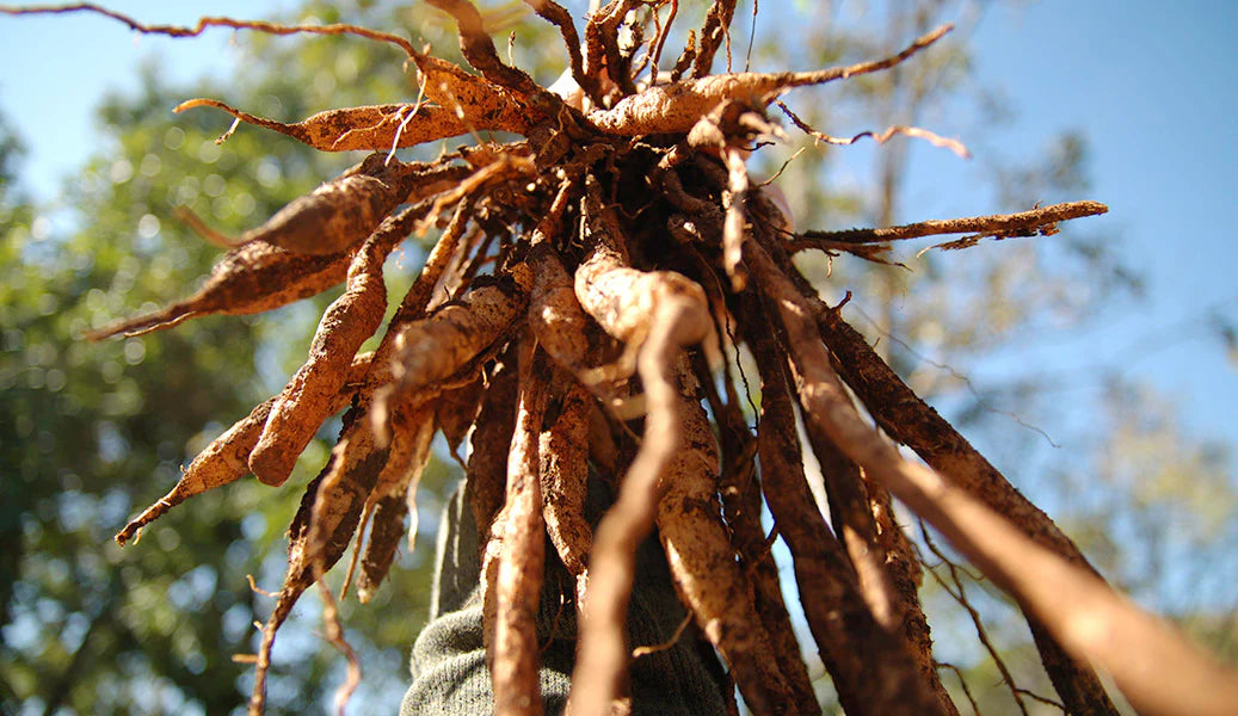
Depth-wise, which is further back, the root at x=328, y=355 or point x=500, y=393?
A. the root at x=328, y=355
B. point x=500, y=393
B.
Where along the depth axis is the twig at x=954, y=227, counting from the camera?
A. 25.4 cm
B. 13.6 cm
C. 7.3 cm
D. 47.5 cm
D.
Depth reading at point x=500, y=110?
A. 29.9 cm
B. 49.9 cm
B.
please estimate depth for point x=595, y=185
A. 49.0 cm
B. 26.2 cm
A.
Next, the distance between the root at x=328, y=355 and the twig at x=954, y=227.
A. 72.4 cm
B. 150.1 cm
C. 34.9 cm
C.
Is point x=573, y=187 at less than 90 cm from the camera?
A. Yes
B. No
A.
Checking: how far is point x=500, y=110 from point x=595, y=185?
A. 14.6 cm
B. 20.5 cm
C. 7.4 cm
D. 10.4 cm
C.
